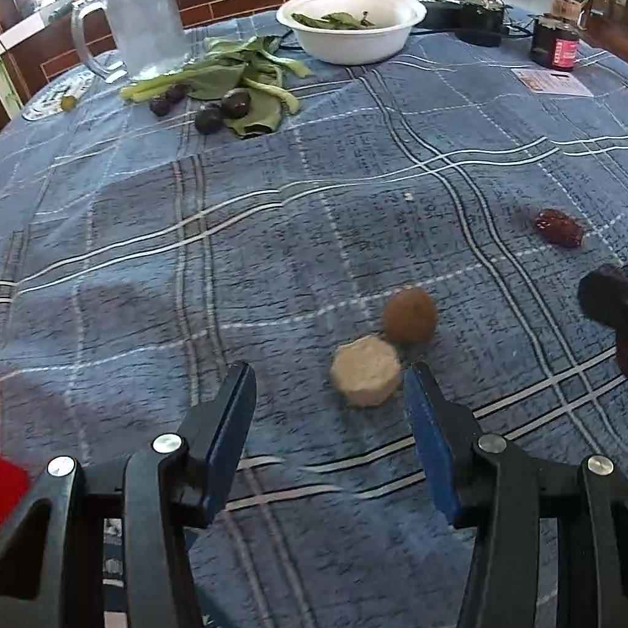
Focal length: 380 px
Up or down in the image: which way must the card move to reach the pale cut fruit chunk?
down

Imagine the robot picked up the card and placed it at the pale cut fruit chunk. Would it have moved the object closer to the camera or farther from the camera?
closer

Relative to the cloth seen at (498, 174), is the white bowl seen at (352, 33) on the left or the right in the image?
left

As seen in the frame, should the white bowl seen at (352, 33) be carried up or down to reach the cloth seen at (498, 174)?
down

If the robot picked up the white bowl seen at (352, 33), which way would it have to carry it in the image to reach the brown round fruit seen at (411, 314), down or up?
down

